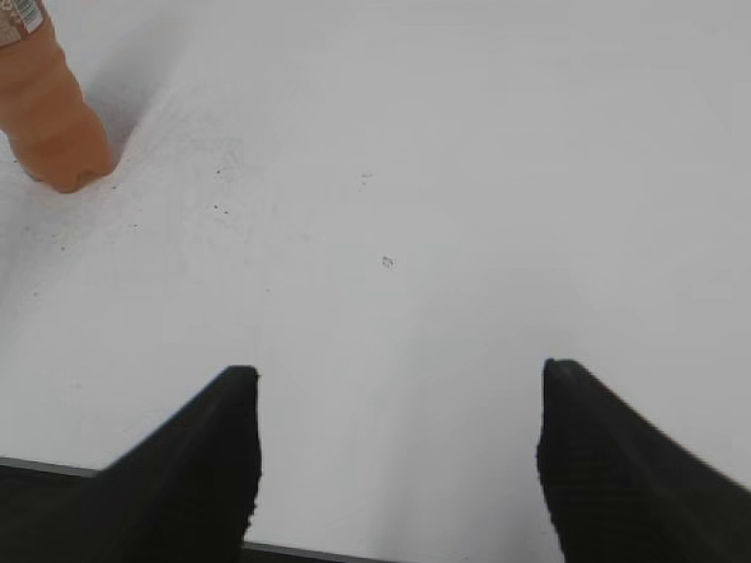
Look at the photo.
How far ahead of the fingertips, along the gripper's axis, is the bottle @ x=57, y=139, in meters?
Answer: 0.332 m more.
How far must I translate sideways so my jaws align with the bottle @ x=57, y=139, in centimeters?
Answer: 22.6 cm to the left.
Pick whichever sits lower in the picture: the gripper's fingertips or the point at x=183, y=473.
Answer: In the picture, the point at x=183, y=473 appears lower than the gripper's fingertips.
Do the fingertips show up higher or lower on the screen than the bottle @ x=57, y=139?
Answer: In the 2D image, the fingertips appear lower than the bottle @ x=57, y=139.
